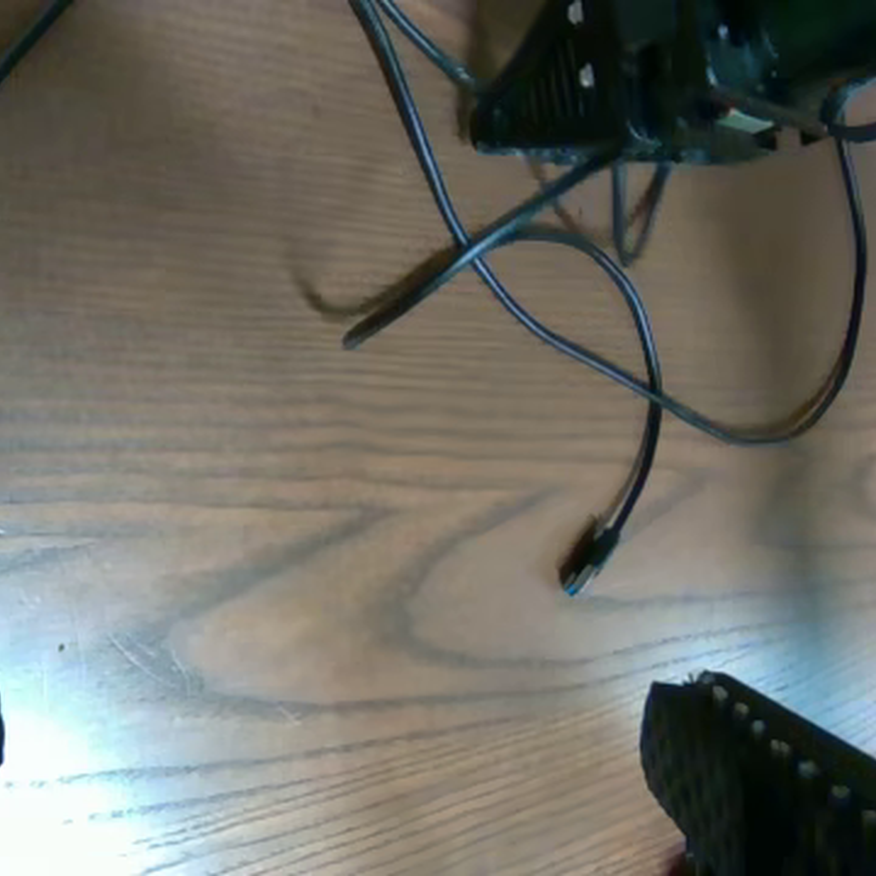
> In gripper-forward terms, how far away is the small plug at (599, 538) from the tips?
roughly 23.2 cm
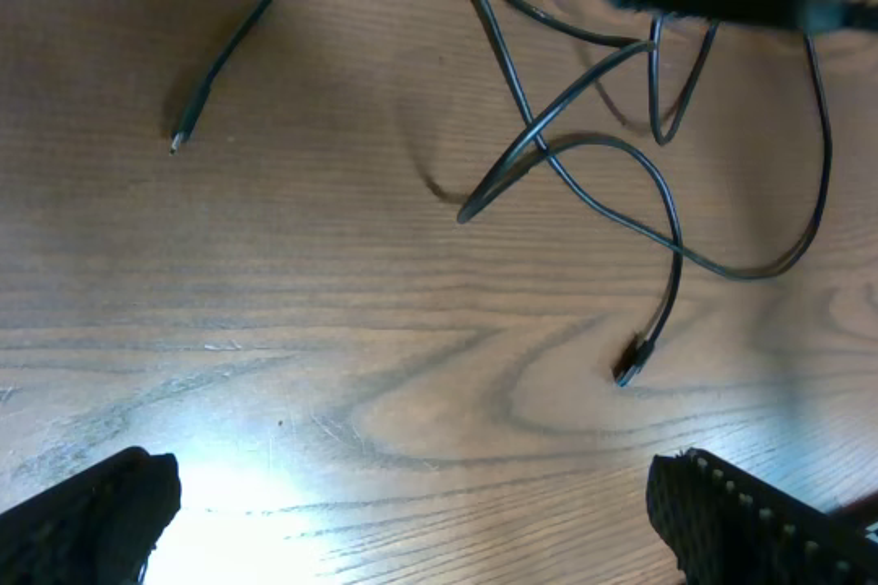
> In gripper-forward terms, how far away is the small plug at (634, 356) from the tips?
roughly 22.4 cm
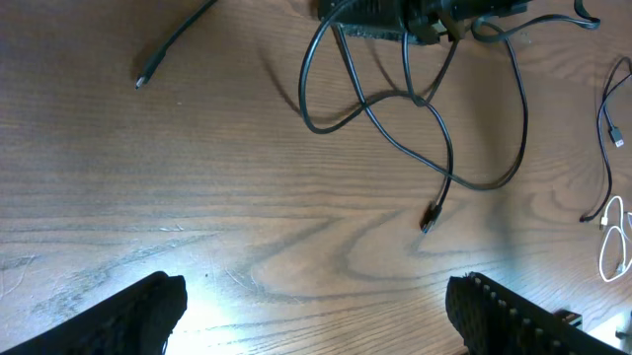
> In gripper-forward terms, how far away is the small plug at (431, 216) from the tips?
roughly 24.1 cm
